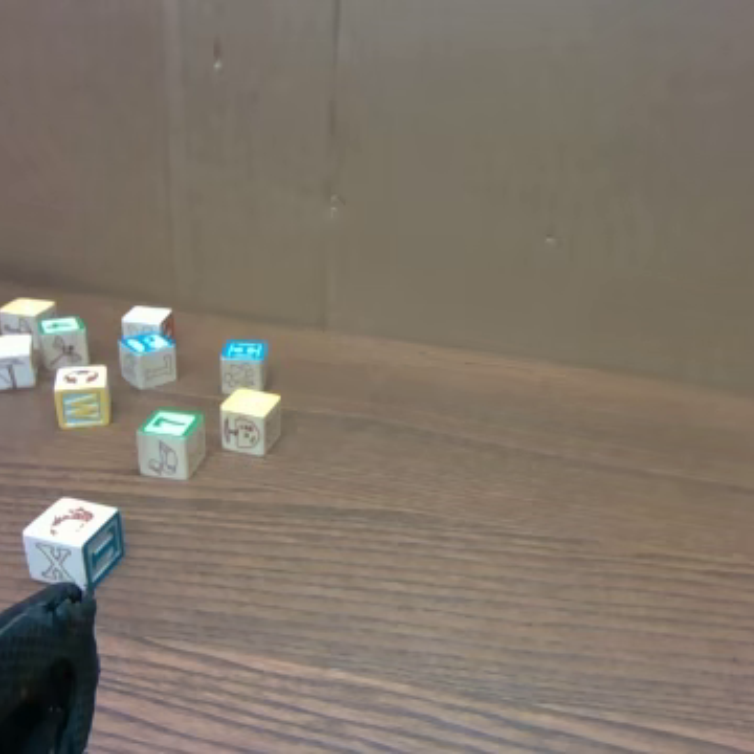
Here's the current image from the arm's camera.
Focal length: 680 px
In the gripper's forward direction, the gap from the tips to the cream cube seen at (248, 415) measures 0.31 meters.
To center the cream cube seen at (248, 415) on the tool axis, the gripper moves 0.14 meters left and 0.13 meters down.
